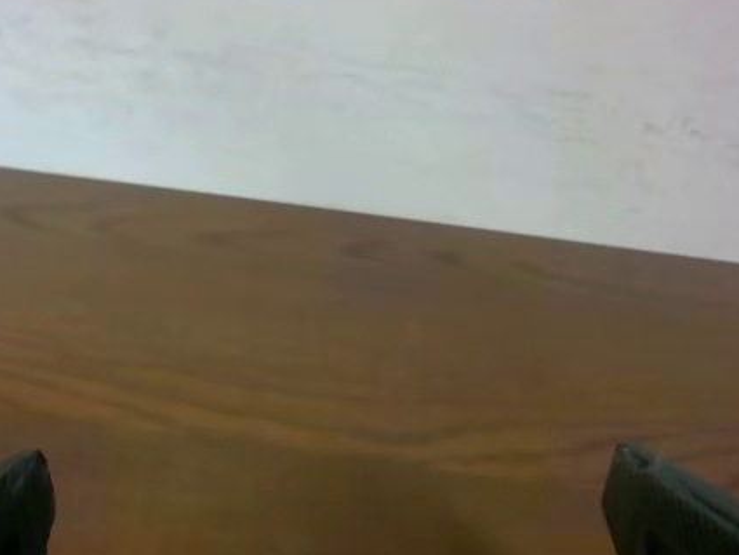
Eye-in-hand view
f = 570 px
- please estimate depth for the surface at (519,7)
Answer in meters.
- I'd estimate 0.512 m.
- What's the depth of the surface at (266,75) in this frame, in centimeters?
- It's roughly 54.2 cm from the lens.
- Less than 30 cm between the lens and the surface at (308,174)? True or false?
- false
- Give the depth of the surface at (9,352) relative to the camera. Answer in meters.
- That's 0.347 m.
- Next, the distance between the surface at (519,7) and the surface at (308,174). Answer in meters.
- About 0.246 m, straight-line.
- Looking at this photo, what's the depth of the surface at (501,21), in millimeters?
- Close to 517 mm.
